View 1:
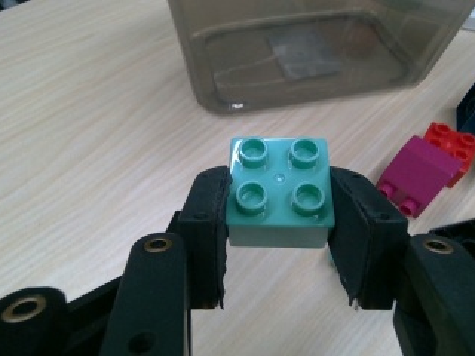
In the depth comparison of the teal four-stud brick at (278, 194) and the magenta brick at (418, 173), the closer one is the teal four-stud brick.
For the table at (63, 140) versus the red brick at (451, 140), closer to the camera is the red brick.
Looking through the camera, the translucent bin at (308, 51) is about 20.9 cm away.
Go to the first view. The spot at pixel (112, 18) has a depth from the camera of 34.4 cm.
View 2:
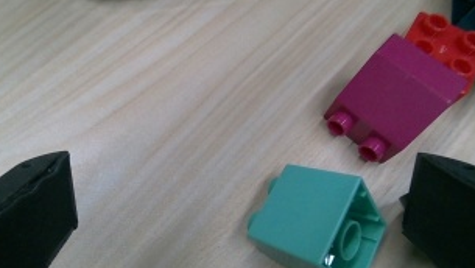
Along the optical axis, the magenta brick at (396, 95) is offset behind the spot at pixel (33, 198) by 6.3 cm.
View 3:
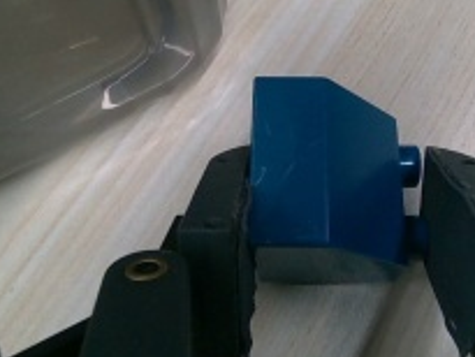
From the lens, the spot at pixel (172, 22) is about 14.1 cm away.
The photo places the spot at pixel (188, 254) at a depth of 7.5 cm.
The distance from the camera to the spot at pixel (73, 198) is 12.7 cm.
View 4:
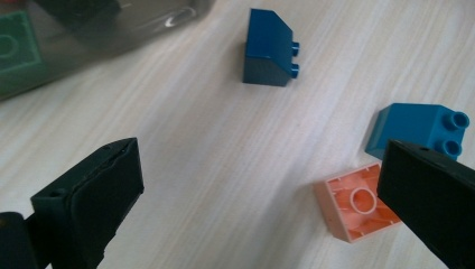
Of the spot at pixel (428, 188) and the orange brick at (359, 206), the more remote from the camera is the orange brick at (359, 206).
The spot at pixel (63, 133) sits 14.8 cm from the camera.
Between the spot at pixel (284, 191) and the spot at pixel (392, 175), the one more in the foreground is the spot at pixel (392, 175).
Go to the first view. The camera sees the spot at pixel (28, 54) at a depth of 31.3 cm.
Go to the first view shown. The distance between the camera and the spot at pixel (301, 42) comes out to 20.2 cm.
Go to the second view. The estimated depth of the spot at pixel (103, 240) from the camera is 12.3 cm.
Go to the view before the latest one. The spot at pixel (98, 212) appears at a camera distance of 12.5 cm.
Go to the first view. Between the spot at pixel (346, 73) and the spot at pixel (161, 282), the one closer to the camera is the spot at pixel (161, 282).
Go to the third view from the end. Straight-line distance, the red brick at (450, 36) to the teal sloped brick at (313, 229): 11.0 cm.
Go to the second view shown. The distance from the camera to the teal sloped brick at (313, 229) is 10.5 cm.
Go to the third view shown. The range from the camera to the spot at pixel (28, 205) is 12.9 cm.
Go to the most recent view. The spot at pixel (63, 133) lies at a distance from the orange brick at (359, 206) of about 17.5 cm.
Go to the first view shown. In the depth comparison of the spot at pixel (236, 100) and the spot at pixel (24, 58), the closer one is the spot at pixel (236, 100).
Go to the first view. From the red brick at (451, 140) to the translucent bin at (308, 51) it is 11.2 cm.
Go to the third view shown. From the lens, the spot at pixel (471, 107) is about 11.9 cm away.
